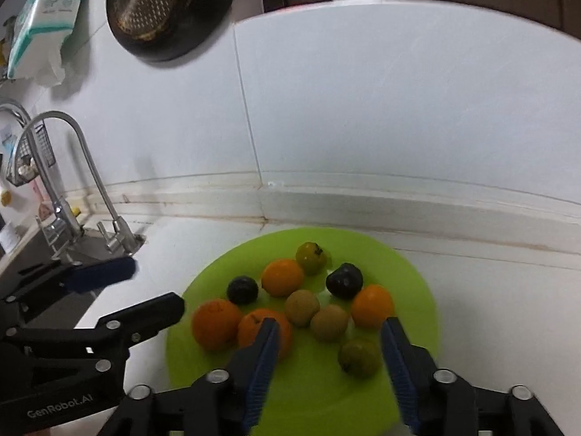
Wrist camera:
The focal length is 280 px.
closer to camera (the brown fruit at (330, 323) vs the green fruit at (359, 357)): the green fruit
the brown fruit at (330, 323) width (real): 3cm
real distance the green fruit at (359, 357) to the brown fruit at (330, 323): 4cm
